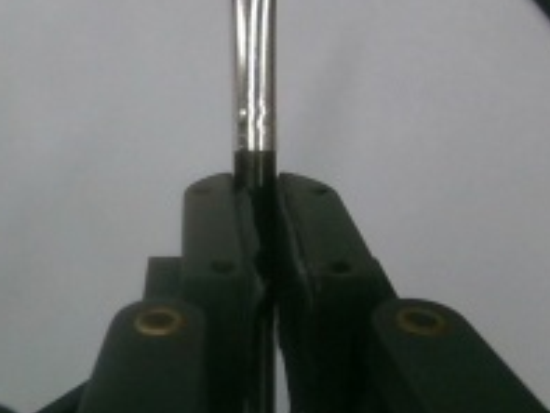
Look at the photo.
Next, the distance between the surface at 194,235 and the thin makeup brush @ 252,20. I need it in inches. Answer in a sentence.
The surface at 194,235 and the thin makeup brush @ 252,20 sit about 1.3 inches from each other.
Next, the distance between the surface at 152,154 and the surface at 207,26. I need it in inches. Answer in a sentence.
The surface at 152,154 and the surface at 207,26 sit about 2.2 inches from each other.
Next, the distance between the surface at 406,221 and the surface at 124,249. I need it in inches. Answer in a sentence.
The surface at 406,221 and the surface at 124,249 sit about 3.5 inches from each other.
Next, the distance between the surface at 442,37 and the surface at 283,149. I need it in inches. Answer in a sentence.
The surface at 442,37 and the surface at 283,149 sit about 3.2 inches from each other.
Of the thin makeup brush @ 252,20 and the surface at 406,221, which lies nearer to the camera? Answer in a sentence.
Of the two, the thin makeup brush @ 252,20 and the surface at 406,221, the one nearest the camera is the thin makeup brush @ 252,20.
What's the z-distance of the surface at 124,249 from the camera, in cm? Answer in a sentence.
The camera is separated from the surface at 124,249 by 17.3 centimetres.
